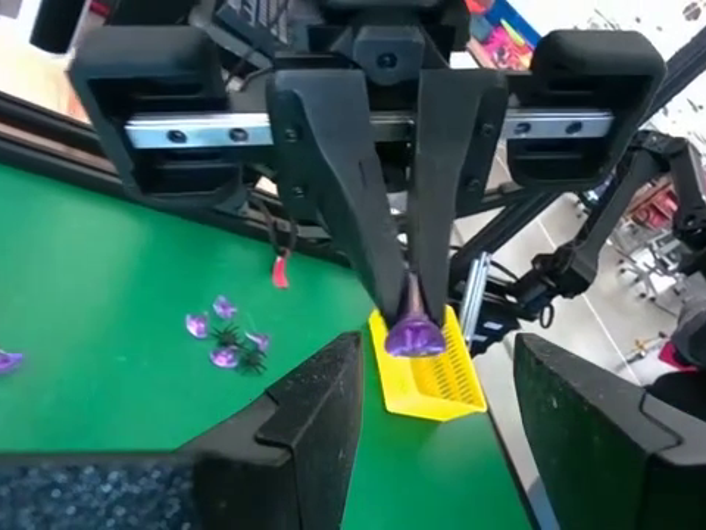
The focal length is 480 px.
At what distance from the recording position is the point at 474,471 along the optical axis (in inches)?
20.72

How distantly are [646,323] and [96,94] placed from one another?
457.8 centimetres

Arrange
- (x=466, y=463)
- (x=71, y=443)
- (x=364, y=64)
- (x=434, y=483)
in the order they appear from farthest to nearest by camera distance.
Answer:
(x=466, y=463), (x=434, y=483), (x=71, y=443), (x=364, y=64)

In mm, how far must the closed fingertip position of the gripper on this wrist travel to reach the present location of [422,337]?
7

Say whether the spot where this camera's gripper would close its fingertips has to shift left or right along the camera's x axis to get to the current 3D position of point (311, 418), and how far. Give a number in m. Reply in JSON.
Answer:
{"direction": "left", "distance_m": 0.026}

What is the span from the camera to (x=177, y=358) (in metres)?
0.403

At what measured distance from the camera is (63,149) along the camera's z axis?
1.511 ft

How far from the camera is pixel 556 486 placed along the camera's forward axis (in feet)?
0.264

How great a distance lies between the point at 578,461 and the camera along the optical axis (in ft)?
0.239

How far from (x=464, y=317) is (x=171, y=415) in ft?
1.417

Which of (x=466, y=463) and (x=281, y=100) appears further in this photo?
(x=466, y=463)

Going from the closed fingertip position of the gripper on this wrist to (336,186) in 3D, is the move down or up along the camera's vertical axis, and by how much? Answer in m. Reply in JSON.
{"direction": "up", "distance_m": 0.043}

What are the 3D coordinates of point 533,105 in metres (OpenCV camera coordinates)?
(0.066, -0.059, 0.169)

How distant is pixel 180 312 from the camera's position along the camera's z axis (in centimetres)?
43.4

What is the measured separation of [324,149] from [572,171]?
0.110m

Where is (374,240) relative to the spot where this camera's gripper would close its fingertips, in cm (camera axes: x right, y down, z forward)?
(-1.4, -2.6, 1.9)

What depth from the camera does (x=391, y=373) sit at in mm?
520

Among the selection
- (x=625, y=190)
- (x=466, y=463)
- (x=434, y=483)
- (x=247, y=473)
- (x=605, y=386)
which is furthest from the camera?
(x=625, y=190)

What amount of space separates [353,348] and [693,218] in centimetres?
66.8

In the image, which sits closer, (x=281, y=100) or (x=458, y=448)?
(x=281, y=100)

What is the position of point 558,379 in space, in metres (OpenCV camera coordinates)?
(0.036, 0.020, 0.080)

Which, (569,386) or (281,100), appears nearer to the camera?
(569,386)

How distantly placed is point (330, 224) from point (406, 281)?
43 millimetres

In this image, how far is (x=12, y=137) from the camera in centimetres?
43.1

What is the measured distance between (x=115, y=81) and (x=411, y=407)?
1.396 feet

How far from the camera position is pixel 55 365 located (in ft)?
1.132

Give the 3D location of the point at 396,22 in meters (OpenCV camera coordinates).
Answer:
(0.015, -0.080, 0.156)
